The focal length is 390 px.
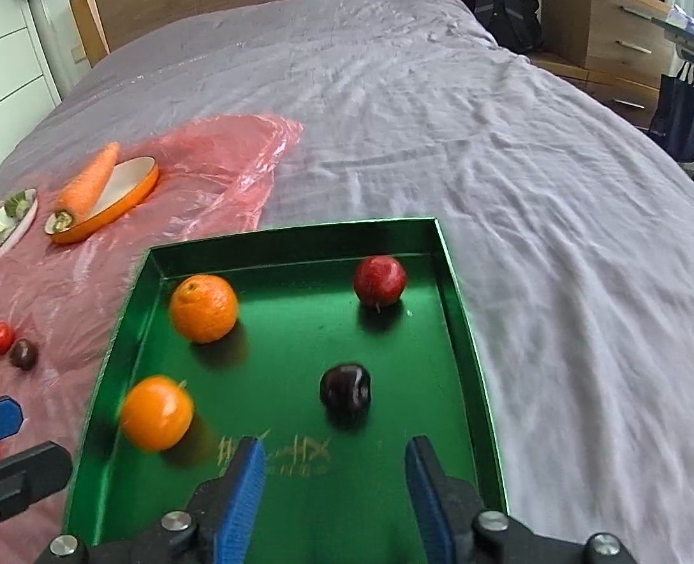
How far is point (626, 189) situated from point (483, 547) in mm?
412

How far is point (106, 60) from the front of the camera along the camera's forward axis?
112.0 centimetres

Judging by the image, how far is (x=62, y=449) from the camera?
4.00 inches

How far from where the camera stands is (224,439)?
199 mm

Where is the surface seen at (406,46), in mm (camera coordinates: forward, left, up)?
(818, -144, 571)

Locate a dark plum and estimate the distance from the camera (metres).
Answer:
(344,388), 0.197 metres

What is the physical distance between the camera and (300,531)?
0.16 metres

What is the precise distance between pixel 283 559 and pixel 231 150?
1.245 feet

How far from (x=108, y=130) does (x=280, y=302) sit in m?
0.65

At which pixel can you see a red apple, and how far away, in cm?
(379,279), 24.1 cm

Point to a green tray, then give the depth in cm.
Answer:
(415, 374), 22.1 cm

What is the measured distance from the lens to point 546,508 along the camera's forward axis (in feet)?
0.51

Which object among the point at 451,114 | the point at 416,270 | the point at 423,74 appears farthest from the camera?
the point at 423,74

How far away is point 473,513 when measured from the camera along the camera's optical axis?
0.07 m

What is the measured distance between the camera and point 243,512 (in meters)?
0.09

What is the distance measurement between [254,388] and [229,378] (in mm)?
18

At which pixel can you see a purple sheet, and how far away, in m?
(601, 203), 0.318 m

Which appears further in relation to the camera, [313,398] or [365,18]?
[365,18]

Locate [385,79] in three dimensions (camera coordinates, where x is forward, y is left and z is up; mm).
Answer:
(620, -68, 355)

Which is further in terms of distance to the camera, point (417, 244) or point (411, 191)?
point (411, 191)

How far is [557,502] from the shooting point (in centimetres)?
15.5
